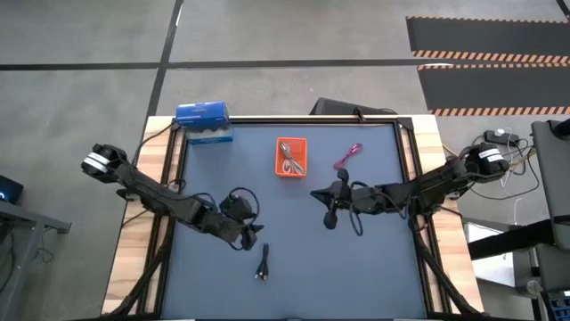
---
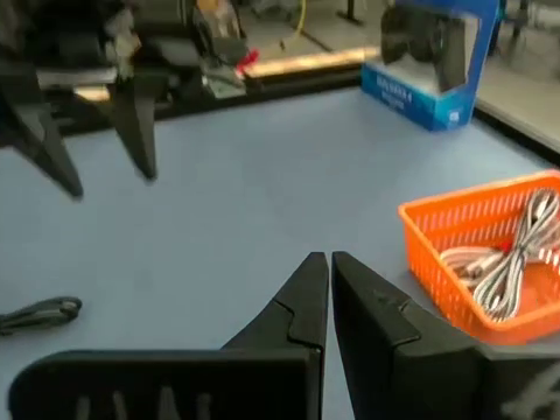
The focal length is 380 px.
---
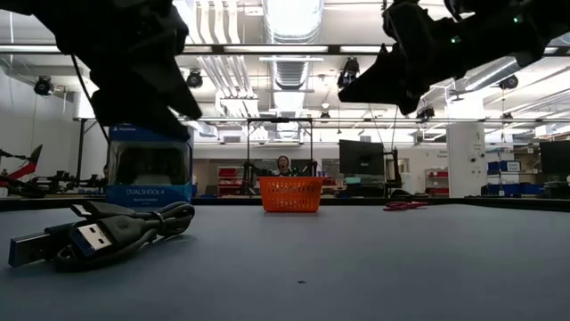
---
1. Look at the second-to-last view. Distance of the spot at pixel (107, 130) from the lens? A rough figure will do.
536 mm
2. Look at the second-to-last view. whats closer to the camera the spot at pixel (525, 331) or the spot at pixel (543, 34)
the spot at pixel (525, 331)
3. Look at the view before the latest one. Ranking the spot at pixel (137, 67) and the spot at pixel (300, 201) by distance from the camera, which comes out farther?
the spot at pixel (300, 201)
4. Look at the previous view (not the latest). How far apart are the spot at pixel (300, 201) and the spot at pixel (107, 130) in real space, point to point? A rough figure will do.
315 mm
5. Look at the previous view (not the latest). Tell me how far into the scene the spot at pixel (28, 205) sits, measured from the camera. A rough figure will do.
407 mm
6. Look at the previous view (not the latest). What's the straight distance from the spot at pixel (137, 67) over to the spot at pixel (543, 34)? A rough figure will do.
3763 mm
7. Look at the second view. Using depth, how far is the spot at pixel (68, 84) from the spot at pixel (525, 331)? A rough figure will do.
324 mm
